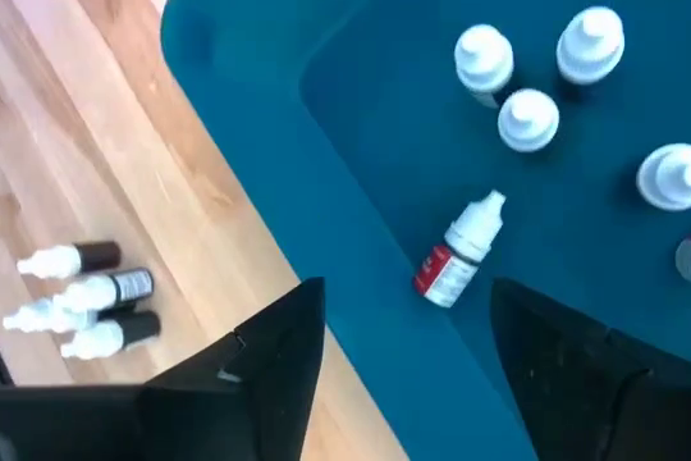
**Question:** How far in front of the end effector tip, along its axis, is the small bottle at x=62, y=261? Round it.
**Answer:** The forward distance from the fingertips along the tool axis to the small bottle at x=62, y=261 is 11 cm.

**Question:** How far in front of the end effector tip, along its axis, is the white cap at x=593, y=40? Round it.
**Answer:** The forward distance from the fingertips along the tool axis to the white cap at x=593, y=40 is 4 cm.

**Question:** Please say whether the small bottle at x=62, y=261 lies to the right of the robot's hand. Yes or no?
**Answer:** No.

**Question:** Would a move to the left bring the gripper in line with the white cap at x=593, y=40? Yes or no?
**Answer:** No.

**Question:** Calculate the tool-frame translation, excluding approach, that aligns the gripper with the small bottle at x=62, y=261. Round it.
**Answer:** To line the gripper up with the small bottle at x=62, y=261 in its own frame, it should move 18 cm left and 4 cm down.

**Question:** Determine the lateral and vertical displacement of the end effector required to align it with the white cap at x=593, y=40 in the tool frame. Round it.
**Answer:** To center the white cap at x=593, y=40 on the tool axis, the gripper moves 5 cm right and 7 cm up.

